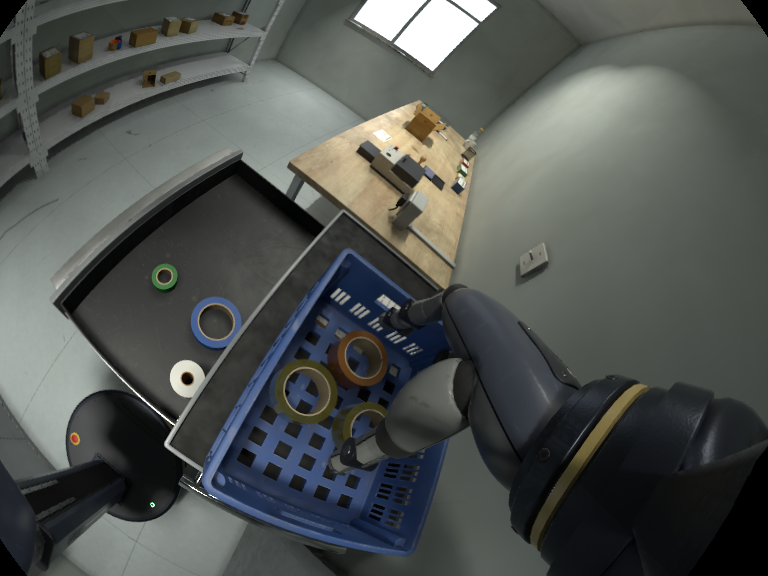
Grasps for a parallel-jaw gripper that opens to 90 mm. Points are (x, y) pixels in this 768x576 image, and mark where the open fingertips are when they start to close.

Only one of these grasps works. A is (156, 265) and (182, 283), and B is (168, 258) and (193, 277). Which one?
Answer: A

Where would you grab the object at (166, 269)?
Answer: [[149, 283], [181, 275]]

